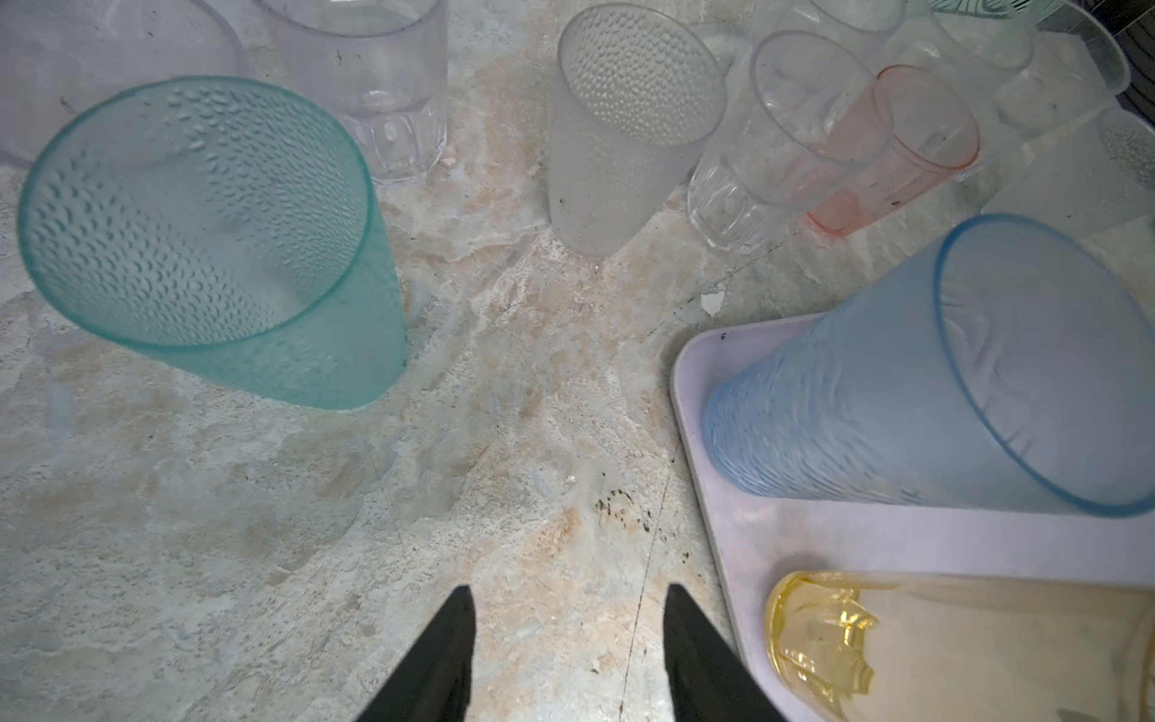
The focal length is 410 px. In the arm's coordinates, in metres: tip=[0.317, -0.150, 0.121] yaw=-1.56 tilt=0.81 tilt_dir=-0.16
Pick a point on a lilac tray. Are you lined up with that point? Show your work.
Lilac tray: pixel (772, 537)
Going straight down, the gripper lands at: (523, 560)
Error right in the image ≈ 0.140 m
Error up in the image ≈ 0.008 m
Image right, in the arm's axes = (cos(yaw), sin(yaw)) = (cos(-1.56), sin(-1.56)) = (0.011, -1.000)
Image up, in the arm's axes = (-sin(yaw), cos(yaw)) = (1.000, 0.011)
Move = error right · image right + error up · image up = 0.140 · (0.011, -1.000) + 0.008 · (1.000, 0.011) = (0.010, -0.140) m
Target = tip + move = (0.317, -0.150) + (0.010, -0.140) = (0.327, -0.290) m
Length of the move = √(0.010² + (-0.140)²) = 0.140 m
Lined up (within 0.02 m)? 0.140 ≥ 0.02, so no
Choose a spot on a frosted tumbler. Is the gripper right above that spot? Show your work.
Frosted tumbler: pixel (1036, 349)
Going straight down, the gripper lands at: (523, 560)
Error right in the image ≈ 0.165 m
Error up in the image ≈ 0.069 m
Image right, in the arm's axes = (cos(yaw), sin(yaw)) = (cos(-1.56), sin(-1.56)) = (0.011, -1.000)
Image up, in the arm's axes = (-sin(yaw), cos(yaw)) = (1.000, 0.011)
Move = error right · image right + error up · image up = 0.165 · (0.011, -1.000) + 0.069 · (1.000, 0.011) = (0.071, -0.164) m
Target = tip + move = (0.317, -0.150) + (0.071, -0.164) = (0.388, -0.314) m
Length of the move = √(0.071² + (-0.164)²) = 0.179 m
Lined up (within 0.02 m)? 0.179 ≥ 0.02, so no
